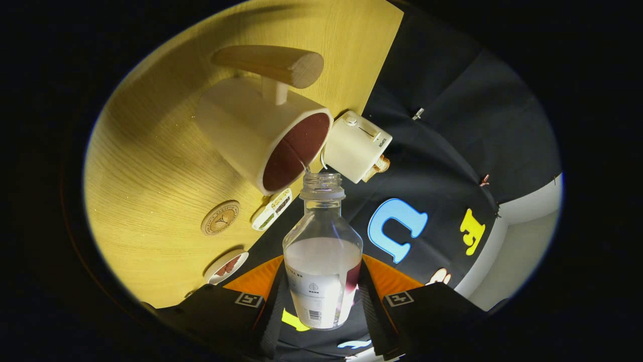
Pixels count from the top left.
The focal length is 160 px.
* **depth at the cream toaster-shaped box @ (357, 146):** 42 cm
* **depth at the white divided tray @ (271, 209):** 39 cm
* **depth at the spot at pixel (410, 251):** 73 cm
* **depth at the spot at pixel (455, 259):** 72 cm
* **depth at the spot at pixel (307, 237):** 10 cm
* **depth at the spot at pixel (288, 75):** 5 cm
